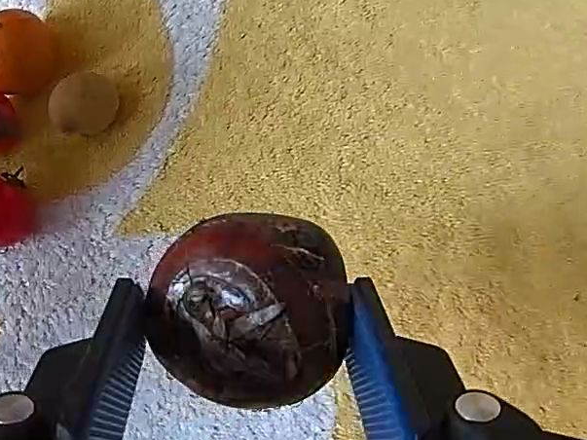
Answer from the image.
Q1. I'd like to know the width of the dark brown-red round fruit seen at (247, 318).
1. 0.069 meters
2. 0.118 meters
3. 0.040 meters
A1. 3

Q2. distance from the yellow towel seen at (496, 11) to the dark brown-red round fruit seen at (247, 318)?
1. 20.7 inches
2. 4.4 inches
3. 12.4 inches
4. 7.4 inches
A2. 4

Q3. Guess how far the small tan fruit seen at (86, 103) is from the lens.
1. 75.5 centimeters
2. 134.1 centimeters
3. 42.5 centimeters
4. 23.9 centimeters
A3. 4

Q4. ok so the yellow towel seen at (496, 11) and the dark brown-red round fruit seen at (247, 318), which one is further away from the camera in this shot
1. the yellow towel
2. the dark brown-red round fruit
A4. 1

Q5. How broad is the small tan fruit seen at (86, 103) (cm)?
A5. 3.0 centimeters

